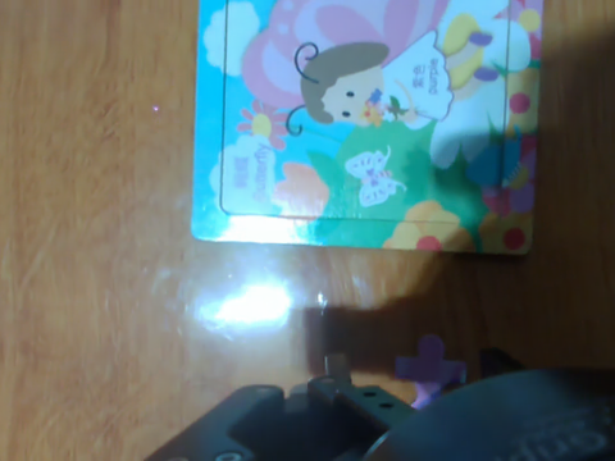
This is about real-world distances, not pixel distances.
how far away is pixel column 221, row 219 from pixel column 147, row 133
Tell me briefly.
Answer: Somewhere around 5.1 cm.
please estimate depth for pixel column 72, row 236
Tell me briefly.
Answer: It's roughly 26.5 cm from the lens.
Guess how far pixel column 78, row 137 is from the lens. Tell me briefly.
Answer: Looks like 26.4 cm.
